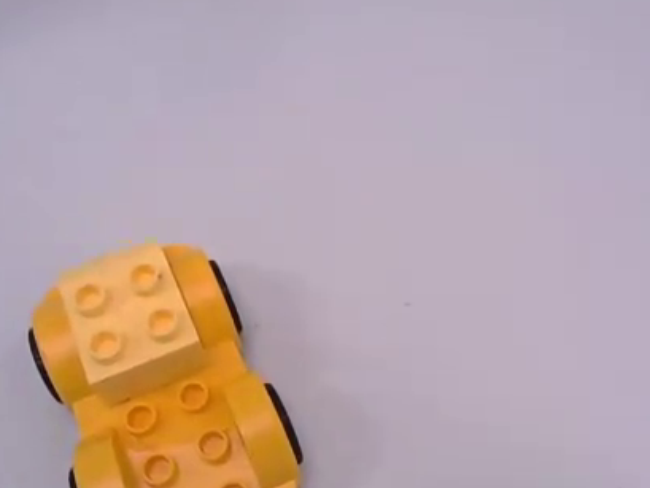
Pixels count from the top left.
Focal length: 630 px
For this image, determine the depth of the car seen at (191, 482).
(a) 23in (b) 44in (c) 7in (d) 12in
(c)
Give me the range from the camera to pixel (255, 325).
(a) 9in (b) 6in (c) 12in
(a)
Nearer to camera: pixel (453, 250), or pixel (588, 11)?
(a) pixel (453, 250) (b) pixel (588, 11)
(a)
